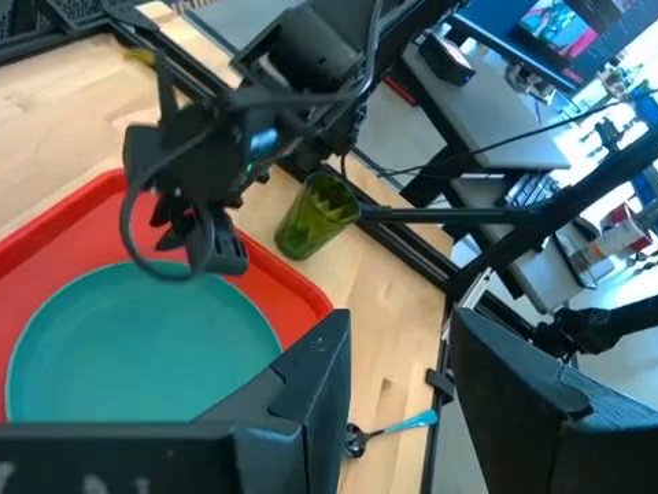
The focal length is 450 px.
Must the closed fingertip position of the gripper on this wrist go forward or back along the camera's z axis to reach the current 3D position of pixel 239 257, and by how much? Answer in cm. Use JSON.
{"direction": "forward", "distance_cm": 30.3}

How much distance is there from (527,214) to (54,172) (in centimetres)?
66.3

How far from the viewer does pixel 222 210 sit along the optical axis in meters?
0.418

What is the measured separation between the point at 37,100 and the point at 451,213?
61.4 centimetres

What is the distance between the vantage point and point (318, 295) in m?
0.625

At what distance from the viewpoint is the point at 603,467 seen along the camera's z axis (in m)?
0.047

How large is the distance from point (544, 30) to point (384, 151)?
1.683 metres

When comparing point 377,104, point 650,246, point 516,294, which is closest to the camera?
point 516,294

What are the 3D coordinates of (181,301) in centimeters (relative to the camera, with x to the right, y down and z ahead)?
(-16.6, 6.2, 51.6)

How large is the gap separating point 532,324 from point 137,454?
1.013 metres

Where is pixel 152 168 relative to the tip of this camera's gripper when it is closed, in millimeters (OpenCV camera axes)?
(-145, -77, 221)

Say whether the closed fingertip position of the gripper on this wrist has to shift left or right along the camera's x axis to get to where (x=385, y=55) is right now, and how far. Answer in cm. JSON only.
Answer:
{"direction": "right", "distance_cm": 5.6}

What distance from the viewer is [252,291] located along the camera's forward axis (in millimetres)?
594

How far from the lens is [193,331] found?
1.653 feet

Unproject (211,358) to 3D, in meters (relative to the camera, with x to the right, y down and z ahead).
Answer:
(-0.128, 0.123, 0.496)

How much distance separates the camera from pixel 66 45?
657 mm

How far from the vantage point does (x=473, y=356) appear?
85mm

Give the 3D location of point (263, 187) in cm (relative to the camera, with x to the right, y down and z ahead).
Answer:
(-10.3, -9.6, 72.4)

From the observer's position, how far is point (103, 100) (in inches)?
25.14

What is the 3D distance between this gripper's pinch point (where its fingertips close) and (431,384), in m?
0.623

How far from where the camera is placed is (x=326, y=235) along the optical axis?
2.069 feet

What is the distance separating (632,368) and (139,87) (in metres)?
3.444

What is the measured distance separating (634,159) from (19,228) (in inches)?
29.19

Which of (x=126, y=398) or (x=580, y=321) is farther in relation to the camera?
(x=580, y=321)

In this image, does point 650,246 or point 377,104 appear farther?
point 650,246

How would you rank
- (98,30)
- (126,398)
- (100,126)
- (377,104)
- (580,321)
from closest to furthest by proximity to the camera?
(126,398)
(100,126)
(98,30)
(580,321)
(377,104)

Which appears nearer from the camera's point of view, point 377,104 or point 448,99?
point 448,99
